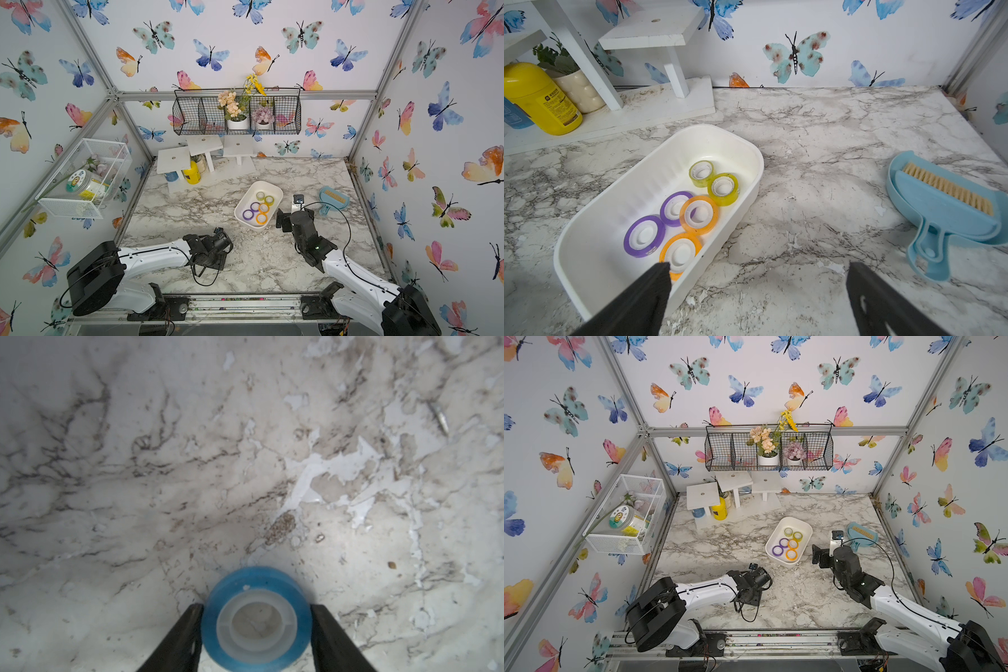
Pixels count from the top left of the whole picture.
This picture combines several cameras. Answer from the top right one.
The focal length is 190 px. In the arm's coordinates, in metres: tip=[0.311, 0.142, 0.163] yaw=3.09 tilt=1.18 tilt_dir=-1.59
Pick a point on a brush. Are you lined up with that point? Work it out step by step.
Brush: at (949, 211)
Going straight down, the gripper lands at: (764, 313)
Error right in the picture ≈ 0.241 m
Error up in the picture ≈ 0.100 m
Picture right, in the arm's axes = (cos(yaw), sin(yaw)) = (cos(3.09), sin(3.09)) = (-0.999, 0.052)
Picture up, in the arm's axes = (-sin(yaw), cos(yaw)) = (-0.052, -0.999)
Move = error right × picture right + error up × picture up = 0.241 × (-0.999, 0.052) + 0.100 × (-0.052, -0.999) = (-0.246, -0.087) m
New position = tip + move = (0.311, 0.142) + (-0.246, -0.087) = (0.065, 0.055) m
Length of the move = √((-0.246)² + (-0.087)²) = 0.261 m
Lined up (within 0.02 m)? 0.261 ≥ 0.02, so no
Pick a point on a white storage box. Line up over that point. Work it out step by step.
White storage box: at (646, 173)
Going straight down, the gripper lands at: (764, 313)
Error right in the picture ≈ -0.170 m
Error up in the picture ≈ 0.152 m
Picture right, in the arm's axes = (cos(yaw), sin(yaw)) = (cos(3.09), sin(3.09)) = (-0.999, 0.052)
Picture up, in the arm's axes = (-sin(yaw), cos(yaw)) = (-0.052, -0.999)
Move = error right × picture right + error up × picture up = -0.170 × (-0.999, 0.052) + 0.152 × (-0.052, -0.999) = (0.162, -0.161) m
New position = tip + move = (0.311, 0.142) + (0.162, -0.161) = (0.473, -0.019) m
Length of the move = √(0.162² + (-0.161)²) = 0.228 m
Lined up before moving (within 0.02 m)? 0.228 ≥ 0.02, so no
